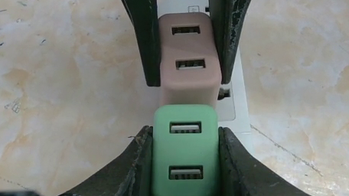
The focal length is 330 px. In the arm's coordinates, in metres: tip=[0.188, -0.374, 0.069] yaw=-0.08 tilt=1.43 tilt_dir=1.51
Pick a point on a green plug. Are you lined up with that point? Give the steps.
Green plug: at (184, 166)
Going straight down, the gripper lands at: (187, 136)
Offset right in the image: about 0.002 m
Offset up in the image: about -0.022 m
Image right, in the arm's axes = (cos(yaw), sin(yaw)) = (cos(-0.08), sin(-0.08)) = (0.997, -0.080)
Image up, in the arm's axes = (-sin(yaw), cos(yaw)) = (0.080, 0.997)
Move = offset right * image right + offset up * image up = 0.002 * (0.997, -0.080) + (-0.022) * (0.080, 0.997) = (0.000, -0.022) m
New position = tip + move = (0.188, -0.374) + (0.000, -0.022) = (0.188, -0.396) m
Distance to move = sqrt(0.000^2 + (-0.022)^2) = 0.022 m
Lined up (within 0.02 m)? 0.022 >= 0.02, so no
